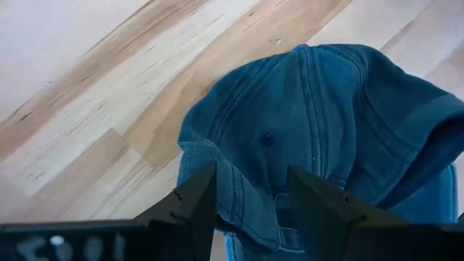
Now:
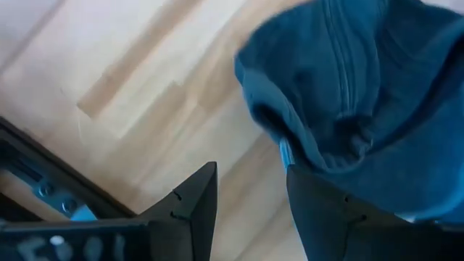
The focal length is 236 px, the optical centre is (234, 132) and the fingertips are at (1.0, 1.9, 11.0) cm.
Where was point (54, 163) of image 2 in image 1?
out of view
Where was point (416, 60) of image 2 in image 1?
[396, 135]
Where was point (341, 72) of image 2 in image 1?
[314, 141]
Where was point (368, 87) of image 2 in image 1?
[342, 158]
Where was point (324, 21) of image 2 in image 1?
[299, 79]
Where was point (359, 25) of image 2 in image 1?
[338, 90]
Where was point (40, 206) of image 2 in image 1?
out of view
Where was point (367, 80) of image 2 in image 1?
[342, 152]
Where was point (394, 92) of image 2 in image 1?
[368, 168]
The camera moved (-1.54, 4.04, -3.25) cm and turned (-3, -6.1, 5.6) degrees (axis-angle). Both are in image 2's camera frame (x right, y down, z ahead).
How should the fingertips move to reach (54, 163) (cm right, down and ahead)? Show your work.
Same point in image 1: out of view, so can't triangulate
Depth by eye: about 19.4 cm
Right of the camera: about -15.0 cm
Down from the camera: about 2.6 cm
From the fingertips = (right, down, depth) - fingertips = (-15.0, 2.6, 19.4) - (1.0, 1.9, 11.0) = (-16.0, 0.7, 8.4) cm
If I closed now, would that point be between the fingertips? no
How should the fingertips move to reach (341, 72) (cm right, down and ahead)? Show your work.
Same point in image 1: (314, 141)
Lens distortion: small
Corrected for the turn = (314, 141) rotated by (3, 6.1, -5.6) degrees = (343, 119)
Parallax in y = 119 - 72 = 47 px
Pixels from centre = 119 - 132 = -13 px
Depth = (focal length * move down - pixels from centre * move ahead) / parallax = (236 * 4.04 - (-13) * (-3.25)) / 47 = (953.44 - 42.25) / 47 = 911.19 / 47 = 19.4 cm
Right of the camera: about 9.0 cm
Down from the camera: about -4.9 cm
From the fingertips = (right, down, depth) - fingertips = (9.0, -4.9, 19.4) - (1.0, 1.9, 11.0) = (8.0, -6.8, 8.4) cm
If I closed now, would that point be between the fingertips? no
